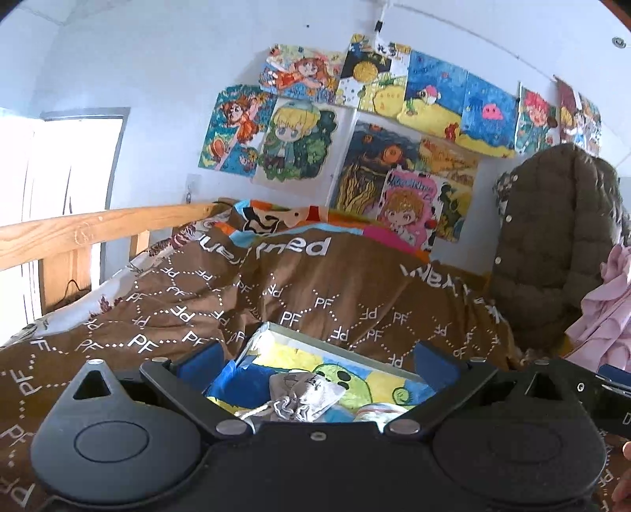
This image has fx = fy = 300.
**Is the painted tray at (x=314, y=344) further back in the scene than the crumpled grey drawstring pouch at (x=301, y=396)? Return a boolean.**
True

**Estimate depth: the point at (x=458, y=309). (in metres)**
0.638

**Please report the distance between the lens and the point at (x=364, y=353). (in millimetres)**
529

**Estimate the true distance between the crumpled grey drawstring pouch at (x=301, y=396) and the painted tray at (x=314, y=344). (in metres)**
0.197

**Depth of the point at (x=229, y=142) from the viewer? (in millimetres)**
1052

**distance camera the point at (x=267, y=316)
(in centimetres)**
52.3

